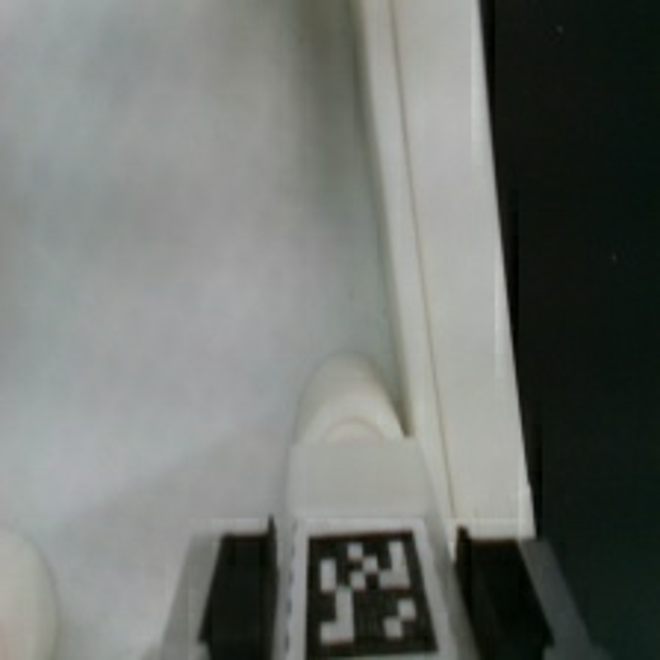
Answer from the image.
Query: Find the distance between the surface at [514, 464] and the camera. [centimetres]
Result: 12.8 centimetres or so.
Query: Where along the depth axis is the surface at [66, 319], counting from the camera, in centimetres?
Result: The surface at [66, 319] sits about 14.2 centimetres away.
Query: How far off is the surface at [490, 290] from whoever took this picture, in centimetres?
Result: Close to 12.2 centimetres.
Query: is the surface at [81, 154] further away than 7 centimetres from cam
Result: Yes
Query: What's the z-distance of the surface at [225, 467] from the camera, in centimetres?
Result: About 15.1 centimetres from the camera.
